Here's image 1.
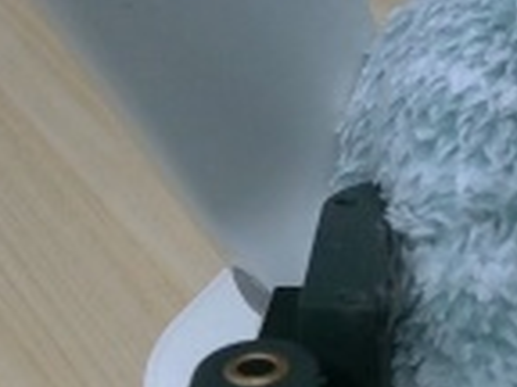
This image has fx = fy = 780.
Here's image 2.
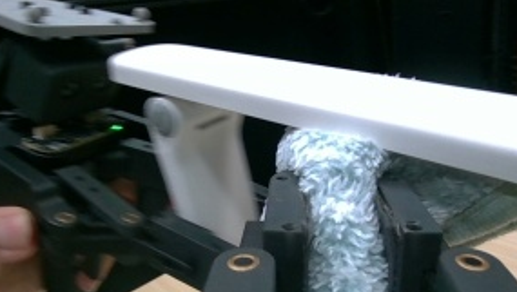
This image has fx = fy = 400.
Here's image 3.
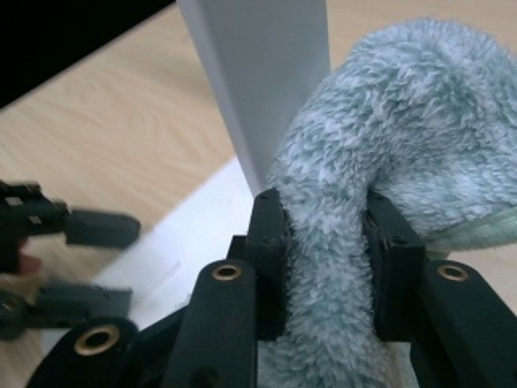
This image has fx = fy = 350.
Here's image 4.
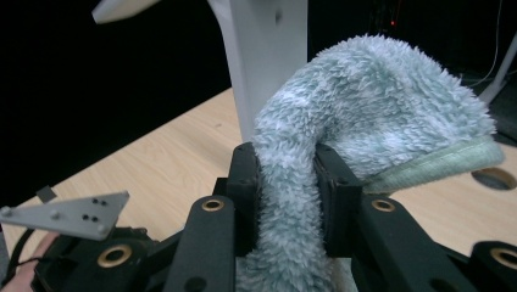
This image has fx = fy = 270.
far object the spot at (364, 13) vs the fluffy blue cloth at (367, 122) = the spot at (364, 13)
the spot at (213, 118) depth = 583 millimetres
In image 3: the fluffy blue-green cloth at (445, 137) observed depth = 86 millimetres
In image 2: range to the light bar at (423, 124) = 101 millimetres
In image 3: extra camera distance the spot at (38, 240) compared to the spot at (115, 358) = 215 millimetres
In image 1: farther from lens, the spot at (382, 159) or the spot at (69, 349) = the spot at (69, 349)
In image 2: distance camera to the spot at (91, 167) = 198 millimetres
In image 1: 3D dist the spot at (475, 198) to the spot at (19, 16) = 209 millimetres
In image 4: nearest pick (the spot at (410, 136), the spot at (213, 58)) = the spot at (410, 136)
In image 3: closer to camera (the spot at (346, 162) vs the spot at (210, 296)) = the spot at (210, 296)
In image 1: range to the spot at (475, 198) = 82 millimetres
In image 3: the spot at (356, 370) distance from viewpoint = 71 millimetres
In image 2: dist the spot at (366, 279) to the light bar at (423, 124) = 45 millimetres
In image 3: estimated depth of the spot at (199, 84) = 357 millimetres
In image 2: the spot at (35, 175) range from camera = 169 millimetres
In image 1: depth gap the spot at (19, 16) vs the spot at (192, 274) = 83 millimetres
